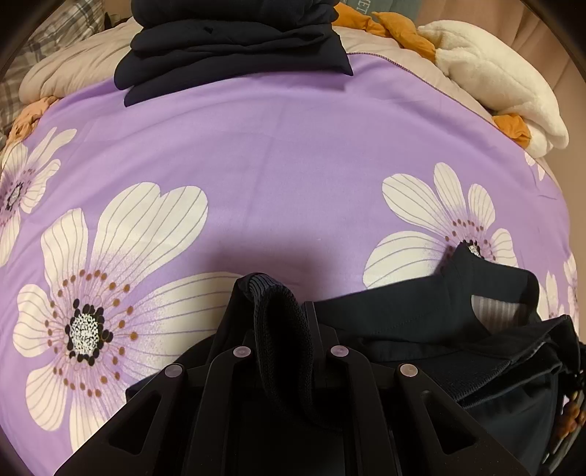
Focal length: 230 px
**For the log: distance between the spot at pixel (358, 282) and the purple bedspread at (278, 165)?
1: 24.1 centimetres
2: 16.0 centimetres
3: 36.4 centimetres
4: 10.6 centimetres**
4: 10.6 centimetres

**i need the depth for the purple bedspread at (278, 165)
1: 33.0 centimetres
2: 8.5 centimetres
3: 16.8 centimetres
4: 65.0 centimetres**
3: 16.8 centimetres

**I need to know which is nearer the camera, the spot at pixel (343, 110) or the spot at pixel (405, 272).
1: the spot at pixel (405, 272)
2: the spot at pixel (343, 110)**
1: the spot at pixel (405, 272)

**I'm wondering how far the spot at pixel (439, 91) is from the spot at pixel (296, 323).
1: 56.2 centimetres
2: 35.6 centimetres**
2: 35.6 centimetres

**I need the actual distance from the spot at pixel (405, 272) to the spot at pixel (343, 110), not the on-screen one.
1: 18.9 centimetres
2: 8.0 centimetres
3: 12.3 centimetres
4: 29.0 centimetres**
1: 18.9 centimetres

